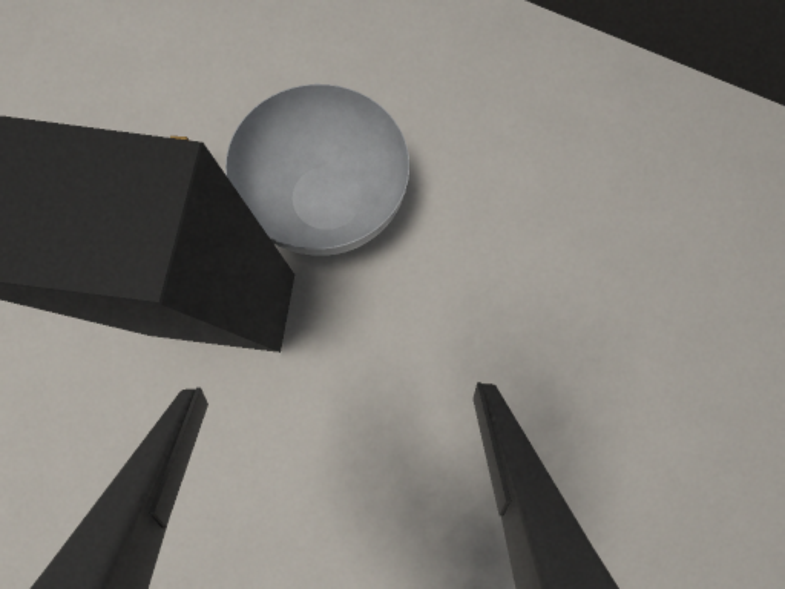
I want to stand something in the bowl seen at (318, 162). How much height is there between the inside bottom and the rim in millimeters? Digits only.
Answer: 63
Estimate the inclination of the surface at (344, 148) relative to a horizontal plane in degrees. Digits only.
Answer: 38
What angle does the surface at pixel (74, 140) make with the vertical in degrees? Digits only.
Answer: 90
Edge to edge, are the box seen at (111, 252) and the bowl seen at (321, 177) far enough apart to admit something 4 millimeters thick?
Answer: yes
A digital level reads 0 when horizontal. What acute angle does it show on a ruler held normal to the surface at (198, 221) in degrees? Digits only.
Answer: 0
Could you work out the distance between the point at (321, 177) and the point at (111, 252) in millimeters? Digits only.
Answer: 265
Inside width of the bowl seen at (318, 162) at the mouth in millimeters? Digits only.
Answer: 150
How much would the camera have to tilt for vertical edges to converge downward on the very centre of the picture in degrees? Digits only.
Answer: 13
